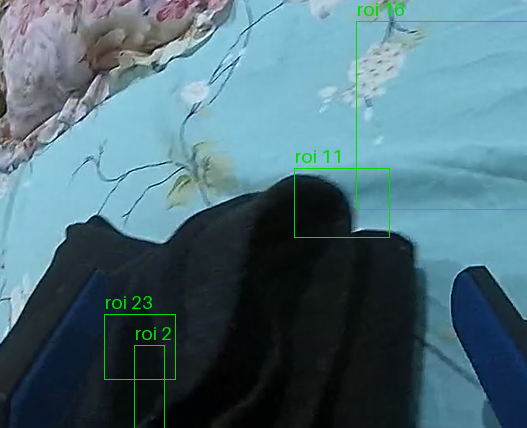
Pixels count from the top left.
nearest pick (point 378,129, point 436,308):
point 436,308
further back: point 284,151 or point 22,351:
point 284,151
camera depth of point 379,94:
270 millimeters
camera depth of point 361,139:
262 millimeters
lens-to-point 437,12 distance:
267 millimeters
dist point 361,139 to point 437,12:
97 millimeters
